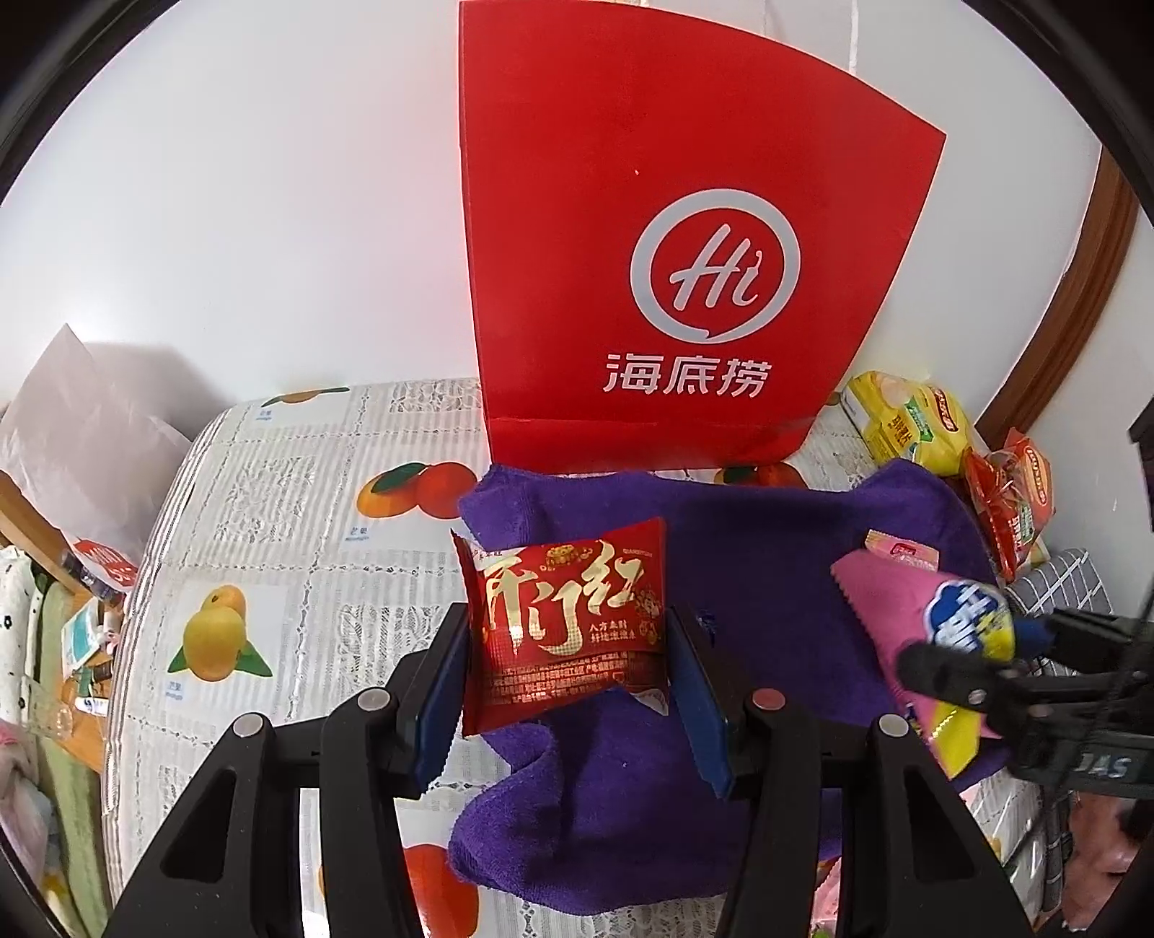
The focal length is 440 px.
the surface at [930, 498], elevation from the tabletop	0.043 m
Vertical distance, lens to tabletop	0.224 m
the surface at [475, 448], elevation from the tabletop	0.000 m
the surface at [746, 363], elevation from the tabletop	0.102 m
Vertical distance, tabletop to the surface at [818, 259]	0.173 m
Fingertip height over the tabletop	0.100 m
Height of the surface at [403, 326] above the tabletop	0.054 m
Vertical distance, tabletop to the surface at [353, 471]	0.000 m
